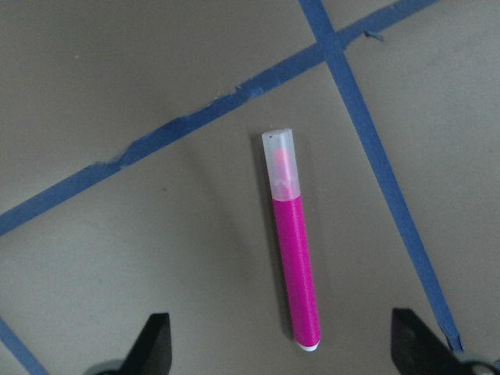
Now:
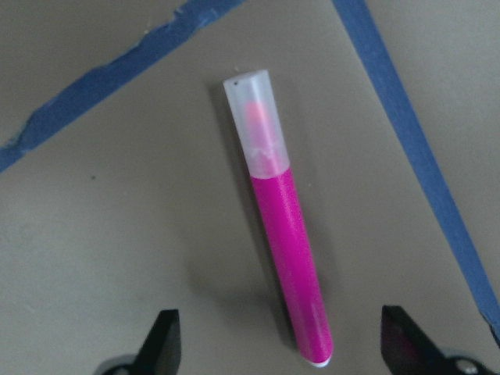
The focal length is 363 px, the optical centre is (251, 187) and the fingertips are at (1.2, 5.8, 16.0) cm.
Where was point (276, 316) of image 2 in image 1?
[278, 308]
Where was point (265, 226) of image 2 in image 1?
[278, 236]
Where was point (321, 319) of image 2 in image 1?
[313, 313]
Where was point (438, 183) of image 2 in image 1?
[406, 218]
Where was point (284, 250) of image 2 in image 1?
[291, 255]
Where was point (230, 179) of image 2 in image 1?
[258, 199]
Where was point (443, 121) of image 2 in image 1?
[411, 174]
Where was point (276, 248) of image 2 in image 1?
[285, 254]
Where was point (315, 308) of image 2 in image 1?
[309, 304]
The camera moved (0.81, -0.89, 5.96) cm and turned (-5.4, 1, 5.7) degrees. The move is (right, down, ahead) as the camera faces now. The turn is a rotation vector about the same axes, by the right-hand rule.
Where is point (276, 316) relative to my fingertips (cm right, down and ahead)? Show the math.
Same point in image 1: (278, 308)
Lens distortion: small
Corrected for the turn = (278, 308) rotated by (5.4, -1, -5.7) degrees = (281, 268)
Disparity in y = 268 − 316 = -48 px
Pixels from centre = 268 − 187 = 81 px
Depth = (focal length × move down − pixels from centre × move ahead) / disparity = (363 × (-0.89) − 81 × 5.96) / (-48) = (-323.07 − 482.76) / (-48) = -805.83 / (-48) = 16.8 cm
Right of the camera = (x − centre x) × depth / focal length = (276 − 251) × 16.8 / 363 = 1.2 cm
Down from the camera = (y − centre y) × depth / focal length = (316 − 187) × 16.8 / 363 = 6.0 cm
From the fingertips = (right, down, depth) − fingertips = (1.2, 6.0, 16.8) − (1.2, 5.8, 16.0) = (0.0, 0.2, 0.8) cm
Would closing now pinch that exact spot? maybe
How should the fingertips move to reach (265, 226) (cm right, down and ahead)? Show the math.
Same point in image 1: (278, 236)
Lens distortion: small
Corrected for the turn = (278, 236) rotated by (5.4, -1, -5.7) degrees = (274, 199)
Disparity in y = 199 − 226 = -27 px
Pixels from centre = 199 − 187 = 12 px
Depth = (focal length × move down − pixels from centre × move ahead) / disparity = (363 × (-0.89) − 12 × 5.96) / (-27) = (-323.07 − 71.52) / (-27) = -394.59 / (-27) = 14.6 cm
Right of the camera = (x − centre x) × depth / focal length = (265 − 251) × 14.6 / 363 = 0.6 cm
Down from the camera = (y − centre y) × depth / focal length = (226 − 187) × 14.6 / 363 = 1.6 cm
From the fingertips = (right, down, depth) − fingertips = (0.6, 1.6, 14.6) − (1.2, 5.8, 16.0) = (-0.6, -4.2, -1.4) cm
Would closing now pinch that exact spot? no
